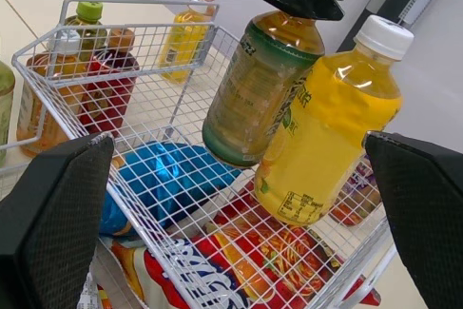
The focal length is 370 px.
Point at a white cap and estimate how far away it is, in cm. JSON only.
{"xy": [389, 40], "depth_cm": 19.8}
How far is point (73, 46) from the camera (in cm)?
34.8
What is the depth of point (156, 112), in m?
0.56
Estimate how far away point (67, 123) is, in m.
0.24
